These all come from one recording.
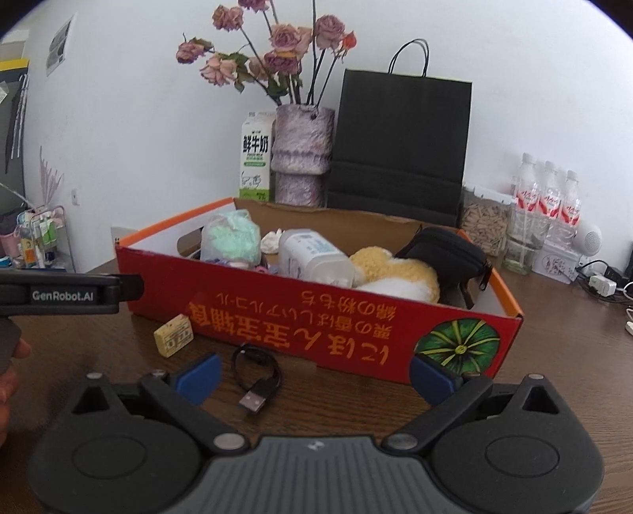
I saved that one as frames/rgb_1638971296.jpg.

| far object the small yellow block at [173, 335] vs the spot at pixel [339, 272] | The spot at pixel [339, 272]. |
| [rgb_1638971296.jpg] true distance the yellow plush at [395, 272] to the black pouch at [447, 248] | 50 mm. |
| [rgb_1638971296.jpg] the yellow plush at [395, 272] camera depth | 247 mm. |
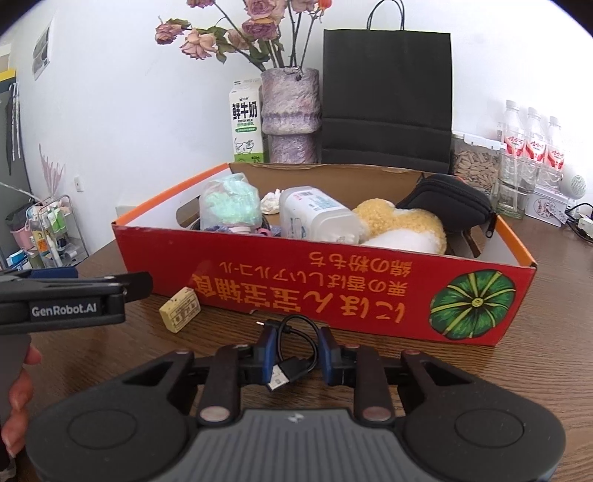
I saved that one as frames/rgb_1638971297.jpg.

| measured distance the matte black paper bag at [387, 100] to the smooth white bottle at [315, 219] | 385 mm. |
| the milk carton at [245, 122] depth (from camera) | 562 mm. |
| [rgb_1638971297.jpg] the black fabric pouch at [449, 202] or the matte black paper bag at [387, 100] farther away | The matte black paper bag. |
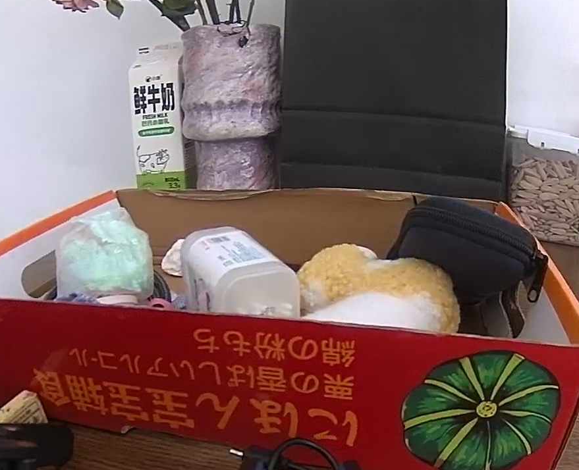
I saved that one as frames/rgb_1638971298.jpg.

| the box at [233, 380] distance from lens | 178 mm. |
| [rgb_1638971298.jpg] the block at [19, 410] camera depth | 195 mm. |
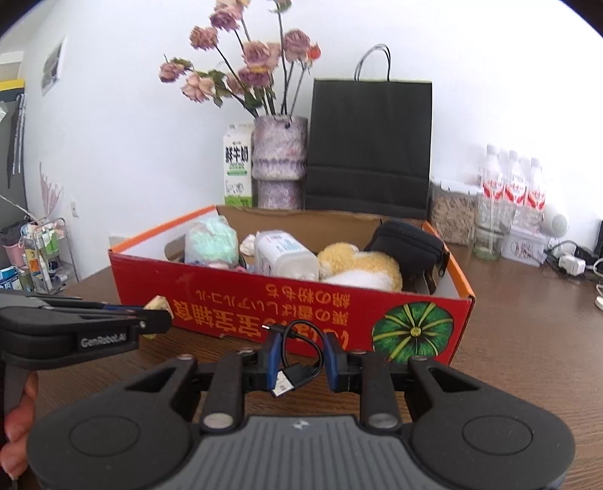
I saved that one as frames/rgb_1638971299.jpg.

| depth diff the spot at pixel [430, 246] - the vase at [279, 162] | -338 mm. |
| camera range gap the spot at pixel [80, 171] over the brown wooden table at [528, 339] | 792 mm. |
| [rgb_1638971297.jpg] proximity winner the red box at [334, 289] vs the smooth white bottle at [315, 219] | The red box. |
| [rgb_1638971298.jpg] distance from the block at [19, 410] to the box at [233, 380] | 111 mm. |
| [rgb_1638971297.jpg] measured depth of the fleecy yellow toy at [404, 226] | 213 mm. |
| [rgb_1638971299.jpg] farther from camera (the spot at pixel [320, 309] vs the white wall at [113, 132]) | The white wall at [113, 132]. |
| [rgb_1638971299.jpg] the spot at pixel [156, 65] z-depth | 685 mm. |
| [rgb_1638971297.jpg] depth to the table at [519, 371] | 140 mm. |
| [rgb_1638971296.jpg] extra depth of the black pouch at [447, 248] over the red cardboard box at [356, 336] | 42 mm. |
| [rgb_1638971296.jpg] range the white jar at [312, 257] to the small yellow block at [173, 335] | 125 mm. |
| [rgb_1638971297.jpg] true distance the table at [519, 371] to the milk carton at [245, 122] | 648 mm. |
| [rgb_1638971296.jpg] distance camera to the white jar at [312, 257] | 232 mm. |
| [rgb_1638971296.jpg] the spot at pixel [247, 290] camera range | 193 mm. |
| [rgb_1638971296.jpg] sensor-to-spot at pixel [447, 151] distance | 453 mm. |
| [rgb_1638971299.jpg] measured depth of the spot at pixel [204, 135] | 739 mm. |
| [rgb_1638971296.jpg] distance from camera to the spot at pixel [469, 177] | 552 mm. |
